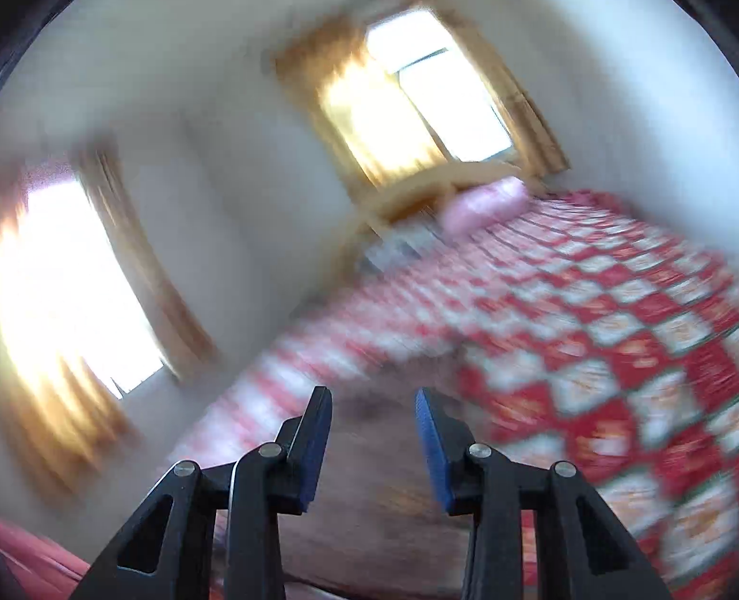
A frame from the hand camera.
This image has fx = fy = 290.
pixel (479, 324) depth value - 0.64 meters
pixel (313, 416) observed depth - 0.09 meters
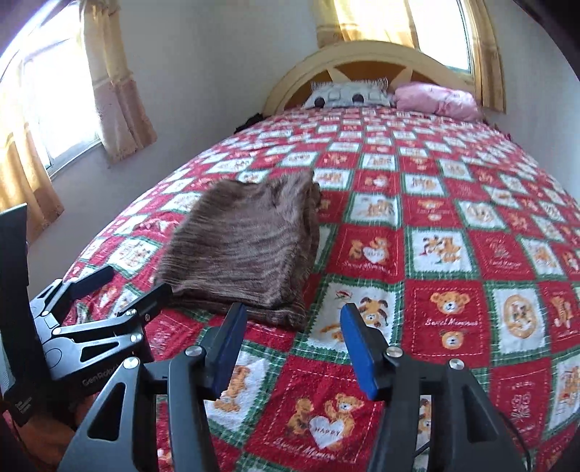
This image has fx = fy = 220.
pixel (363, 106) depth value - 1.15 meters
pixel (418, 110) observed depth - 0.98 meters
